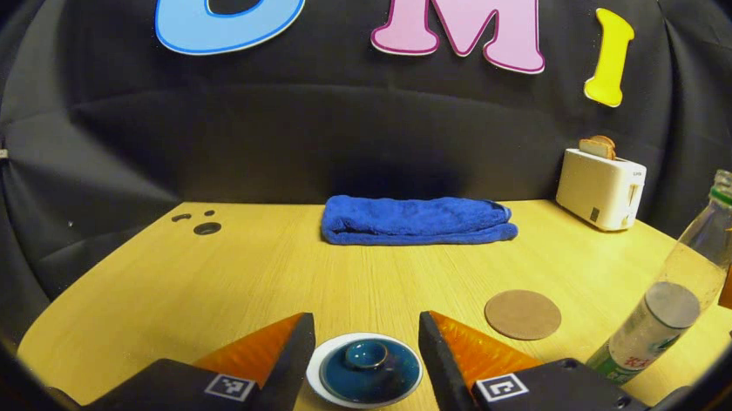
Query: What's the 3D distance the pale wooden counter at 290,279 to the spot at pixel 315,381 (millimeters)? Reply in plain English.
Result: My estimate is 218 millimeters.
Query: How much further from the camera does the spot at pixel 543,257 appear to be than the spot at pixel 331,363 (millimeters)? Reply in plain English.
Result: It's 227 millimeters farther away.
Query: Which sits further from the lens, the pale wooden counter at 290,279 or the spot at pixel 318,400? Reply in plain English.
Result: Looks like the pale wooden counter at 290,279.
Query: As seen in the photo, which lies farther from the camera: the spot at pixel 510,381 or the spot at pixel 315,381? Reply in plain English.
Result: The spot at pixel 315,381 is the farther one.
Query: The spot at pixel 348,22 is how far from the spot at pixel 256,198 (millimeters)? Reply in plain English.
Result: Roughly 444 millimeters in a straight line.
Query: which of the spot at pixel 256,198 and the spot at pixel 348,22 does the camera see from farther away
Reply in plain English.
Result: The spot at pixel 256,198, I'd say.
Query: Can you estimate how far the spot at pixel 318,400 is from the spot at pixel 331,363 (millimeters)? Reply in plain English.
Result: 58 millimeters
